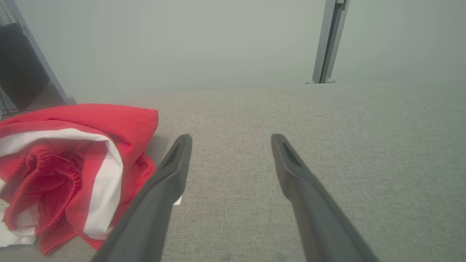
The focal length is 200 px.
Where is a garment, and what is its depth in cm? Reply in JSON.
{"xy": [64, 169], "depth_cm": 19.3}
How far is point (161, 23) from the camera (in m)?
0.616
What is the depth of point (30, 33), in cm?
62.1
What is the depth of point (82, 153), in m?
0.201
